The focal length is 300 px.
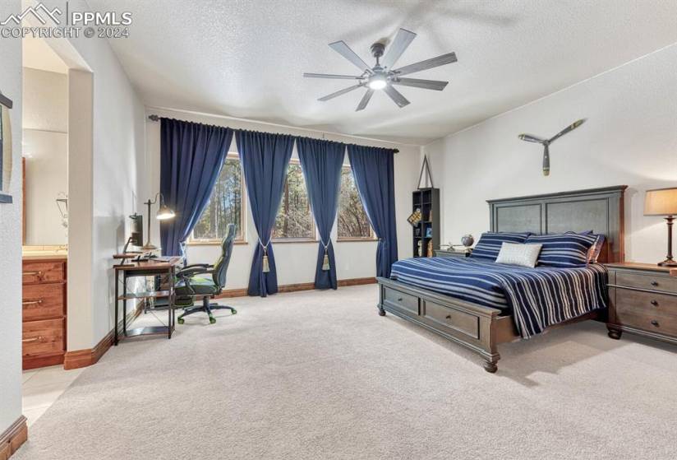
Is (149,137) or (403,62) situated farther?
(149,137)

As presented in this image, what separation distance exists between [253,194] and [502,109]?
408cm

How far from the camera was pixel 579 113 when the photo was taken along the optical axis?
383cm

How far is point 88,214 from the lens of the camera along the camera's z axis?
2476 mm

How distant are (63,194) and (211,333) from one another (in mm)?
1991

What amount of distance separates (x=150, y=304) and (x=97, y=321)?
170 centimetres

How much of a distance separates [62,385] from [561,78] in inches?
225

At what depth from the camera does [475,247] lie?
14.7ft

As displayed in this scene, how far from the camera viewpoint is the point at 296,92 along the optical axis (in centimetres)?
392

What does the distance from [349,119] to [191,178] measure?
103 inches

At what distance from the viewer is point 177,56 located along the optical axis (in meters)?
3.11

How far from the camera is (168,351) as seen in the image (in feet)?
9.02

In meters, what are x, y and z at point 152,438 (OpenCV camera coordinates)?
(-0.99, 1.10, 1.61)

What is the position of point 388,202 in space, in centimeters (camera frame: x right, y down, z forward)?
(99, -54, 605)

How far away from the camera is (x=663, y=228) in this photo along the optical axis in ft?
10.3

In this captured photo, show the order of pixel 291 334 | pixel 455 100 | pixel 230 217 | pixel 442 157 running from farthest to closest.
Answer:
pixel 442 157 → pixel 230 217 → pixel 455 100 → pixel 291 334

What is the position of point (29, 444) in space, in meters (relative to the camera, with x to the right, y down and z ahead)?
(-1.58, 1.10, 1.55)

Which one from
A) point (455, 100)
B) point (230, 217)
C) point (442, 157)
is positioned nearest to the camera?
point (455, 100)

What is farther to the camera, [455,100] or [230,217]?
[230,217]

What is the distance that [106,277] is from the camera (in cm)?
283

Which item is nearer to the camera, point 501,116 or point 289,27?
point 289,27

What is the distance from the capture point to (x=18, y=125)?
1643 mm

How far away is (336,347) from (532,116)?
4194 millimetres
